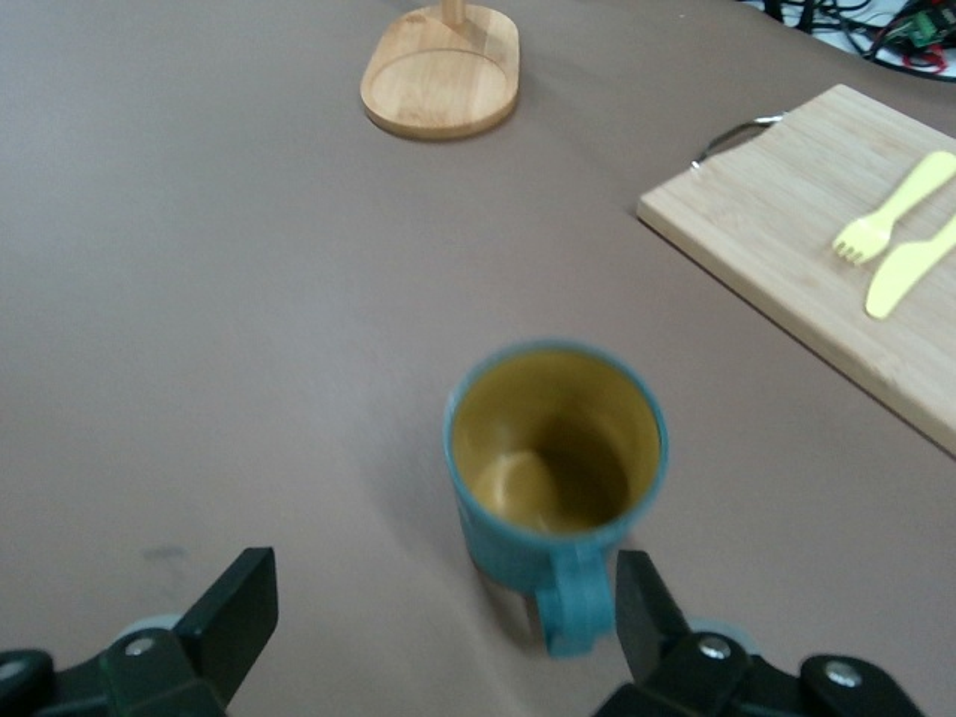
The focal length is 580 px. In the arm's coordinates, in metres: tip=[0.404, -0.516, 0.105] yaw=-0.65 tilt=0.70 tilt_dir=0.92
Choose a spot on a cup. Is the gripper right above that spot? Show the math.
Cup: pixel (553, 460)
Going straight down, the gripper lands at: (463, 652)
Offset right in the image ≈ 0.048 m
Offset up in the image ≈ 0.093 m
Image right, in the arm's axes = (cos(yaw), sin(yaw)) = (cos(-0.65), sin(-0.65)) = (0.796, -0.605)
Image up, in the arm's axes = (-sin(yaw), cos(yaw)) = (0.605, 0.796)
Move = offset right * image right + offset up * image up = 0.048 * (0.796, -0.605) + 0.093 * (0.605, 0.796) = (0.094, 0.045) m
Target = tip + move = (0.404, -0.516) + (0.094, 0.045) = (0.498, -0.471) m
Length of the move = sqrt(0.094^2 + 0.045^2) = 0.104 m
Lined up (within 0.02 m)? 0.104 >= 0.02, so no
